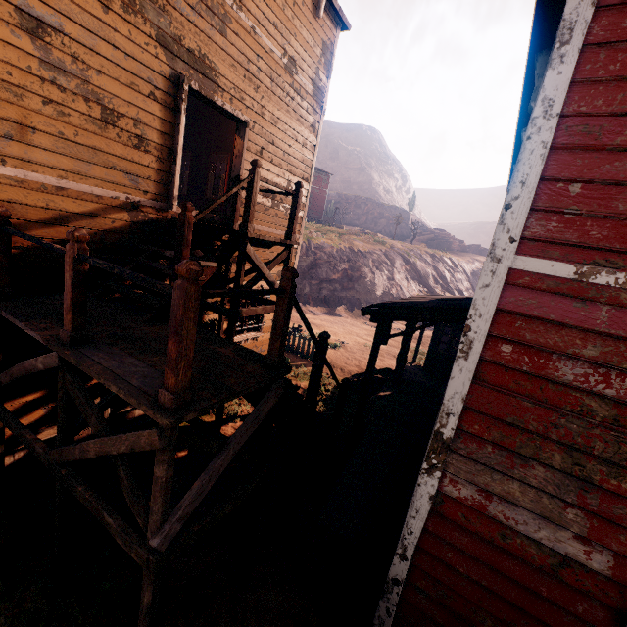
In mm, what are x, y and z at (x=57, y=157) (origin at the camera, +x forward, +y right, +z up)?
(4469, -3652, 2227)

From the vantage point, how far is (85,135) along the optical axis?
4.68 meters

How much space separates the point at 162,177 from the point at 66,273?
347cm

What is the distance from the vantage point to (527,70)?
3.30 meters

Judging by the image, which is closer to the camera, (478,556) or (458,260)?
(478,556)

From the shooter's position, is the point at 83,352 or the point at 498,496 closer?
the point at 498,496

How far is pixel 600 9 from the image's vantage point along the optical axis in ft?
6.78

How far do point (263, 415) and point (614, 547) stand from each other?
3103 mm

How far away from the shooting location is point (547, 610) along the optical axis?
2.53 m

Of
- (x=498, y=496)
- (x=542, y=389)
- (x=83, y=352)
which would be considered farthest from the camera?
(x=83, y=352)

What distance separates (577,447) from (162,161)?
22.9 feet

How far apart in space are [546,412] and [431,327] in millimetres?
23504

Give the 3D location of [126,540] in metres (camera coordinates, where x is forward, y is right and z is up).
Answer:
(2.83, -1.68, -2.05)

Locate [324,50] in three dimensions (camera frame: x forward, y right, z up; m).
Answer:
(8.77, 0.32, 7.36)

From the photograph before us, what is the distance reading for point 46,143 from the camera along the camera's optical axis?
4.32 m

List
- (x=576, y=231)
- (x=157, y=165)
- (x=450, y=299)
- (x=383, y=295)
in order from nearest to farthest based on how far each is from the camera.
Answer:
1. (x=576, y=231)
2. (x=157, y=165)
3. (x=450, y=299)
4. (x=383, y=295)

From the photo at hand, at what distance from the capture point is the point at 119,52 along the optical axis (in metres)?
4.75

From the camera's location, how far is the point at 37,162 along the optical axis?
14.1ft

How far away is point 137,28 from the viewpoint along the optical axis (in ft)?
16.0

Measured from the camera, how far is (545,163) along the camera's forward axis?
2.28 metres

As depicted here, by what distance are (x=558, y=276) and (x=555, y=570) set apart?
2302mm

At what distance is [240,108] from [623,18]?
6606 millimetres
